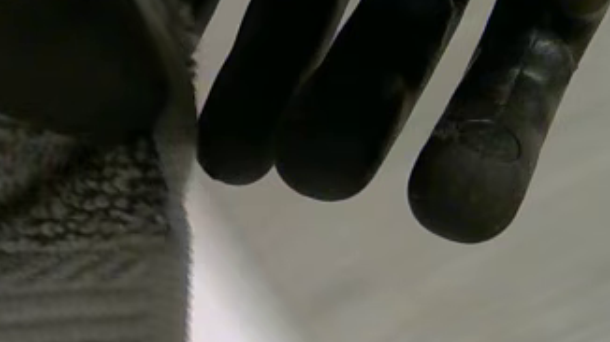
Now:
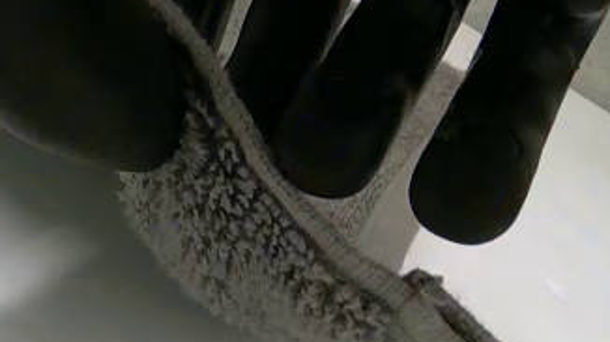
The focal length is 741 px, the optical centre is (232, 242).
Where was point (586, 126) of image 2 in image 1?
out of view
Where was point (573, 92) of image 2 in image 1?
out of view
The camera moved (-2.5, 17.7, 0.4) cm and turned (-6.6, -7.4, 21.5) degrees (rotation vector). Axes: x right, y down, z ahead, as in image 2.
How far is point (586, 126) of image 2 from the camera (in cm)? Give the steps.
Same point in image 1: out of view, so can't triangulate
Depth by eye ≈ 52.2 cm
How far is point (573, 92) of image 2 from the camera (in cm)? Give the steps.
Same point in image 1: out of view, so can't triangulate
Depth by eye ≈ 58.7 cm
